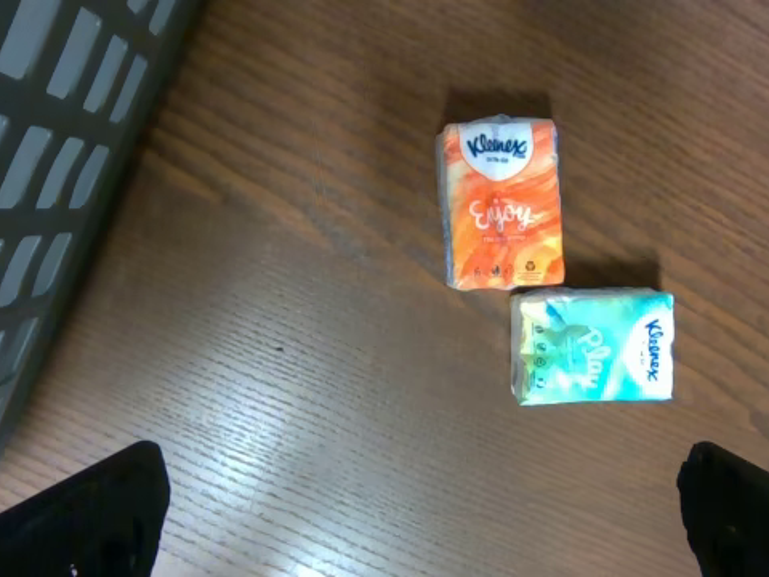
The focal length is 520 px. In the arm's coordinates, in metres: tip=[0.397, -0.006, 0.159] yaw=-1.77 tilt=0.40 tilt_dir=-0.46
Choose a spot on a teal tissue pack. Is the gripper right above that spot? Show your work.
Teal tissue pack: pixel (593, 347)
Going straight down, the gripper lands at: (380, 334)
Offset right in the picture: about 0.096 m
Offset up in the picture: about -0.001 m
Picture right, in the arm's axes = (cos(yaw), sin(yaw)) = (cos(-1.77), sin(-1.77)) = (-0.198, -0.980)
Picture up, in the arm's axes = (-sin(yaw), cos(yaw)) = (0.980, -0.198)
Move = offset right * picture right + offset up * picture up = 0.096 * (-0.198, -0.980) + (-0.001) * (0.980, -0.198) = (-0.020, -0.094) m
Goal = tip + move = (0.397, -0.006) + (-0.020, -0.094) = (0.377, -0.100) m
Length of the move = sqrt((-0.020)^2 + (-0.094)^2) = 0.096 m
Lined up (within 0.02 m)? 0.096 >= 0.02, so no
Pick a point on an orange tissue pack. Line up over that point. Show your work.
Orange tissue pack: pixel (500, 202)
Going straight down, the gripper lands at: (380, 334)
Offset right in the picture: about 0.052 m
Offset up in the picture: about 0.064 m
Picture right, in the arm's axes = (cos(yaw), sin(yaw)) = (cos(-1.77), sin(-1.77)) = (-0.198, -0.980)
Picture up, in the arm's axes = (-sin(yaw), cos(yaw)) = (0.980, -0.198)
Move = offset right * picture right + offset up * picture up = 0.052 * (-0.198, -0.980) + 0.064 * (0.980, -0.198) = (0.052, -0.064) m
Goal = tip + move = (0.397, -0.006) + (0.052, -0.064) = (0.449, -0.070) m
Length of the move = sqrt(0.052^2 + (-0.064)^2) = 0.082 m
Lined up before the move (within 0.02 m)? 0.082 >= 0.02, so no
